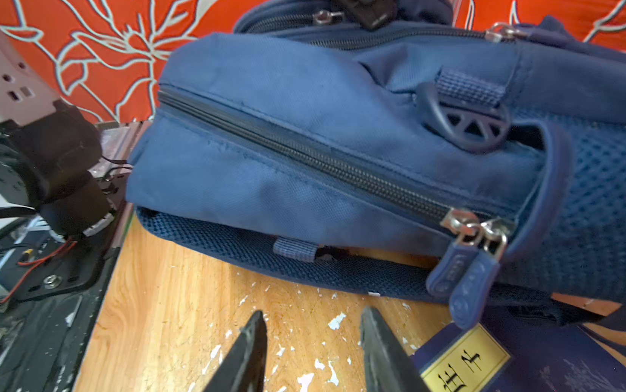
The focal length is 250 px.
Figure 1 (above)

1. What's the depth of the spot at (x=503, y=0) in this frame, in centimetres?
50.8
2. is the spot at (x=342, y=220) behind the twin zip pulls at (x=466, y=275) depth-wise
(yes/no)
yes
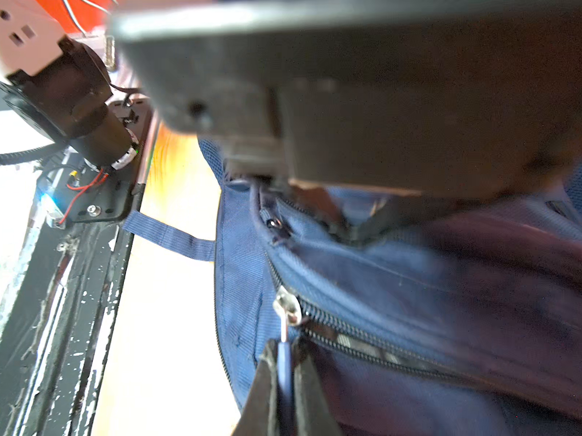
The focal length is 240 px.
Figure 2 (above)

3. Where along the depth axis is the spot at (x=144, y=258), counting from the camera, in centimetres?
28.5
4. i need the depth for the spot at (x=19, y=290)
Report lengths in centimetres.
27.2
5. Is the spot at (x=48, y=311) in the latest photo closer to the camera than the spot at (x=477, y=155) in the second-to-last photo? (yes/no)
no
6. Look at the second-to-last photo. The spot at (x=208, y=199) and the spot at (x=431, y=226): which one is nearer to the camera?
spot at (x=431, y=226)
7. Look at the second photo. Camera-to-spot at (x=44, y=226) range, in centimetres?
30.3
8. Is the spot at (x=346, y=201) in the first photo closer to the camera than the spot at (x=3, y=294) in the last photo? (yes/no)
yes
